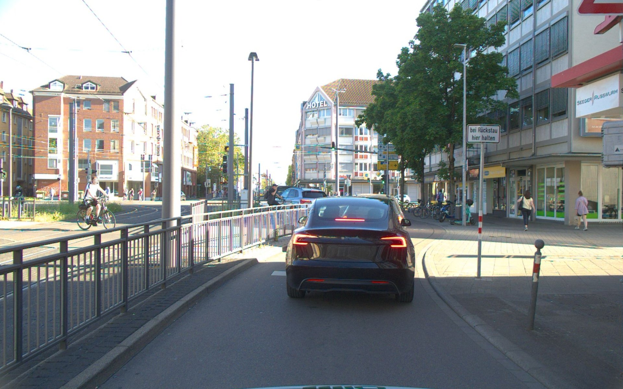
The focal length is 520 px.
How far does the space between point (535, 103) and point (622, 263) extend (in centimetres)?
1969

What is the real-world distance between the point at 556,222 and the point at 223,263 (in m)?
21.8

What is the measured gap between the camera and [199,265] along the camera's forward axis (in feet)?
29.7

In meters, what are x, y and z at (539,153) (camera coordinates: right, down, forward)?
(12.38, -2.02, 29.11)

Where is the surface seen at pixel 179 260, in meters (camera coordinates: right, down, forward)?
(-2.11, 1.02, 8.09)

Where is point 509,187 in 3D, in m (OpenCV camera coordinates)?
(12.08, -0.23, 32.81)

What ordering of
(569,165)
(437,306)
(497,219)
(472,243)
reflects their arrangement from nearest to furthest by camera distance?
1. (437,306)
2. (472,243)
3. (569,165)
4. (497,219)

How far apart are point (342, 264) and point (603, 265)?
7057mm

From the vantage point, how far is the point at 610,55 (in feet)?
26.1

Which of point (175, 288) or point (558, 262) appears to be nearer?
point (175, 288)

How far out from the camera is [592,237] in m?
19.7

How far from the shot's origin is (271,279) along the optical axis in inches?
357

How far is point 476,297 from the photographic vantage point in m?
7.65

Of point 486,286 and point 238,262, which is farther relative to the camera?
point 238,262

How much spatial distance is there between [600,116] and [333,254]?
5.75m

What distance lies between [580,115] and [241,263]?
22.0 feet

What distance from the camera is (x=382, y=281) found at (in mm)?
6767

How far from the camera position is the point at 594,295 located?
7.74 meters

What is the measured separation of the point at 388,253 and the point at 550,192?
25.5m

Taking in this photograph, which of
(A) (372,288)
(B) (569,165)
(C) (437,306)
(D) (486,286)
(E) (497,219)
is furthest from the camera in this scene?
(E) (497,219)

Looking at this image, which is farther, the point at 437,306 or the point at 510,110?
the point at 510,110

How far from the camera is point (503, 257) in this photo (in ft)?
40.8

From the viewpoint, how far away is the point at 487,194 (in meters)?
36.4
